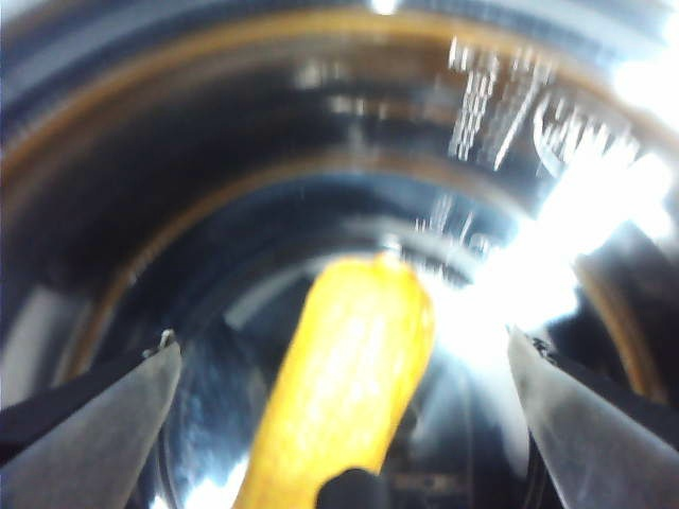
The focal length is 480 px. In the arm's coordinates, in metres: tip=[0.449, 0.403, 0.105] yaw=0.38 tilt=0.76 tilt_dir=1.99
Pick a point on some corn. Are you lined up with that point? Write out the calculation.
Corn: pixel (355, 371)
Going straight down, the gripper lands at: (347, 345)
Error right in the image ≈ 0.002 m
Error up in the image ≈ -0.008 m
Image right, in the arm's axes = (cos(yaw), sin(yaw)) = (cos(0.38), sin(0.38)) = (0.929, 0.371)
Image up, in the arm's axes = (-sin(yaw), cos(yaw)) = (-0.371, 0.929)
Move = error right × image right + error up × image up = 0.002 × (0.929, 0.371) + (-0.008) × (-0.371, 0.929) = (0.005, -0.007) m
Goal = tip + move = (0.449, 0.403) + (0.005, -0.007) = (0.454, 0.396) m
Distance to move = √(0.005² + (-0.007)²) = 0.009 m
Lined up (within 0.02 m)? 0.009 < 0.02, so yes
